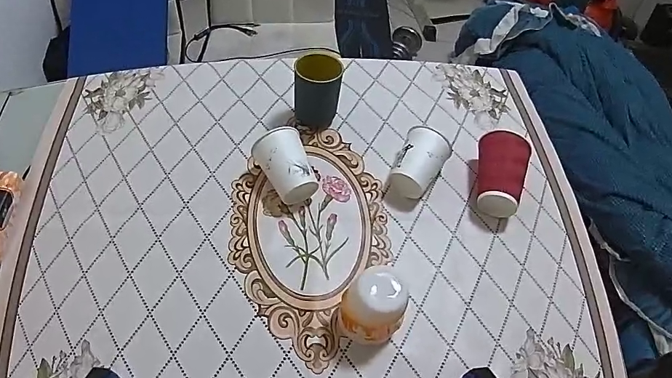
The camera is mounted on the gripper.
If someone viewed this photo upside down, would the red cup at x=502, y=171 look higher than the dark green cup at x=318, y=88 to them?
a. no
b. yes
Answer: b.
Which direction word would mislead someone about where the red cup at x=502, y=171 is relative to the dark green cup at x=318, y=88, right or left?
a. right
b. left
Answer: b.
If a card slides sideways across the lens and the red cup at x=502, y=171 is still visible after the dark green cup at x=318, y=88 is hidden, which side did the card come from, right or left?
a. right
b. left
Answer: b.
